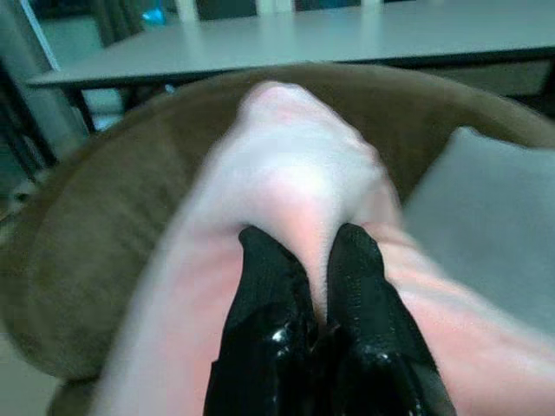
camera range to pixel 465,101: 49.5 cm
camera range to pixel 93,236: 51.6 cm
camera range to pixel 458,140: 44.5 cm
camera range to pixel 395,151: 52.4 cm
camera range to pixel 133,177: 55.3 cm
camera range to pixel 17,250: 49.2 cm
